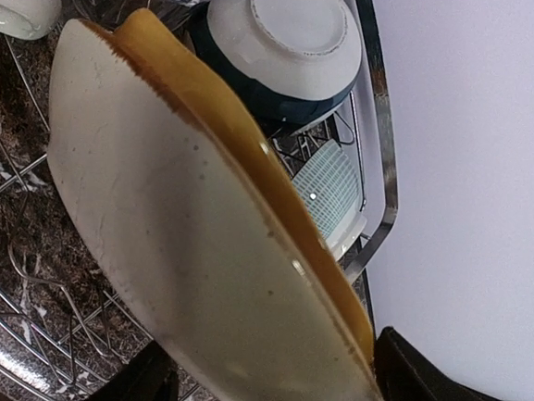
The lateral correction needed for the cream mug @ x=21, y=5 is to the left.
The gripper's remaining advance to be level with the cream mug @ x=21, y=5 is 0.031 m.
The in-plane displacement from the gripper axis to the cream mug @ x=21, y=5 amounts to 0.090 m left and 0.112 m up.
